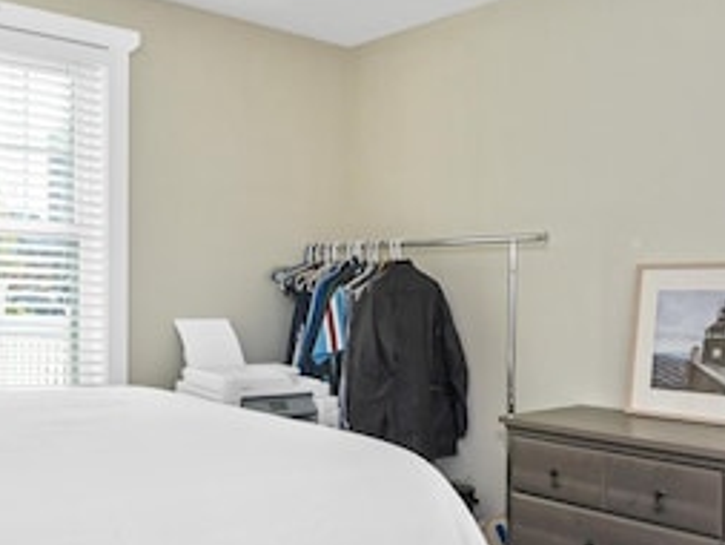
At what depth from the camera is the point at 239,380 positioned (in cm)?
336

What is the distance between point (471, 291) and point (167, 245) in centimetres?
141

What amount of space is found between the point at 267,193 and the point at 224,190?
258 millimetres

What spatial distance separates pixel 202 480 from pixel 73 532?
12.8 inches

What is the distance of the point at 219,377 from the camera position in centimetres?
338

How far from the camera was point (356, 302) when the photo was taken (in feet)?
12.2

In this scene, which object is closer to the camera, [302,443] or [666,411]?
[302,443]

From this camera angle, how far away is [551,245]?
3.56 meters

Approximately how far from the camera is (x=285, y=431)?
81.5 inches

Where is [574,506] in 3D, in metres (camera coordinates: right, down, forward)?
(0.70, 0.79, 2.82)

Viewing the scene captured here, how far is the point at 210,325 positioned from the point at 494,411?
1.34 meters

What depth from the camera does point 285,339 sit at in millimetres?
4164

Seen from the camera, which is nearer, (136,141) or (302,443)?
(302,443)

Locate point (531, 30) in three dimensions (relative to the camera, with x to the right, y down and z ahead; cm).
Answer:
(70, -102, 366)

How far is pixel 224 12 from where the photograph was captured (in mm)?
3911

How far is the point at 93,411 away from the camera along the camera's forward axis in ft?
7.68

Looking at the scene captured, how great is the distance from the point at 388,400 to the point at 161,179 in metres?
1.41

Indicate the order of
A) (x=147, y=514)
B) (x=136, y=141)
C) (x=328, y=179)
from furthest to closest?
(x=328, y=179) → (x=136, y=141) → (x=147, y=514)

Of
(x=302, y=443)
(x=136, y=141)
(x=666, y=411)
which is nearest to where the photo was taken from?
(x=302, y=443)

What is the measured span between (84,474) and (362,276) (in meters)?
2.39

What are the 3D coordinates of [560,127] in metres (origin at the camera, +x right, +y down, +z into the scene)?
(0.80, -0.59, 3.55)

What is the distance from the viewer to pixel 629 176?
3.32m

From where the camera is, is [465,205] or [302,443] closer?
[302,443]
